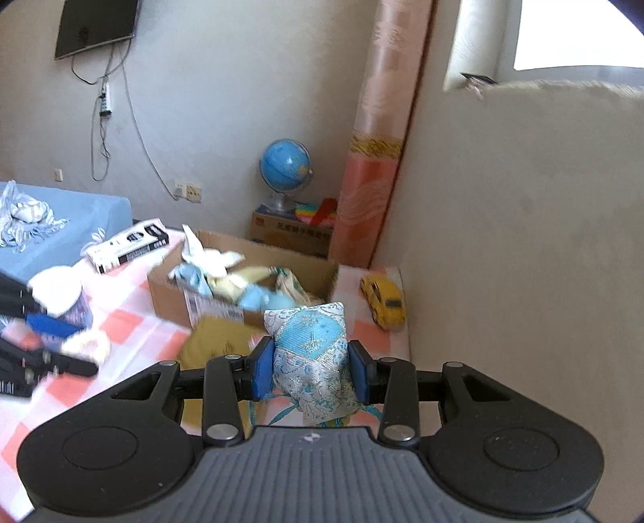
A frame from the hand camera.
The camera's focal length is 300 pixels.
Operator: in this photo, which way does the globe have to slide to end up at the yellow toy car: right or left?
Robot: right
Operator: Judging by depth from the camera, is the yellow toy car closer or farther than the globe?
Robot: closer
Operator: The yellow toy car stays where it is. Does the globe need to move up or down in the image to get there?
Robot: down
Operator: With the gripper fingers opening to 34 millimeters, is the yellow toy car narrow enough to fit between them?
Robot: No.
